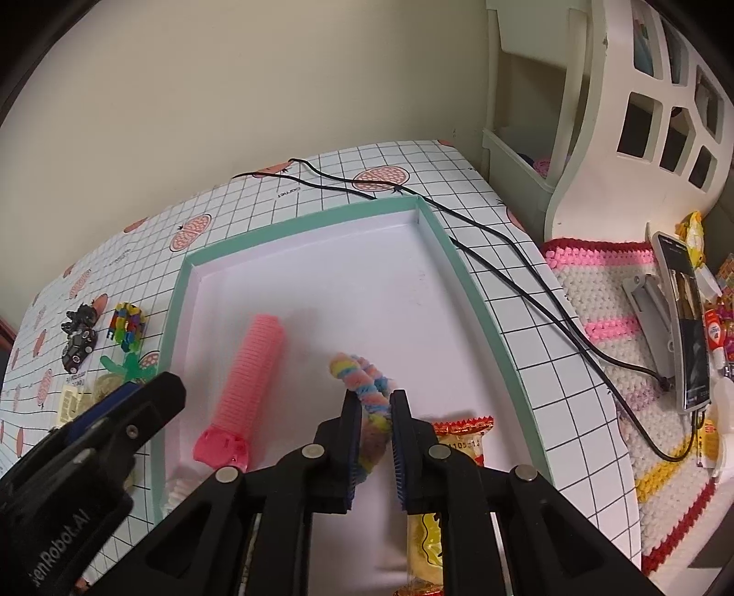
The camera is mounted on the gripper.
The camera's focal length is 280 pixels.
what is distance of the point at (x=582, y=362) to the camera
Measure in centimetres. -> About 16.6 cm.
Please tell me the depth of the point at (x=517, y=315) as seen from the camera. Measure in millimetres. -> About 194 mm.
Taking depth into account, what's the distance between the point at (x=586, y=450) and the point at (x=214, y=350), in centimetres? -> About 28.6 cm.
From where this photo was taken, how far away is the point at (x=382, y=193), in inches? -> About 11.6 in.
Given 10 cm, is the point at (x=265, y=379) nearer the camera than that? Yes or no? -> No.
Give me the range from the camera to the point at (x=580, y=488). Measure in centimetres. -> About 12.0 cm.
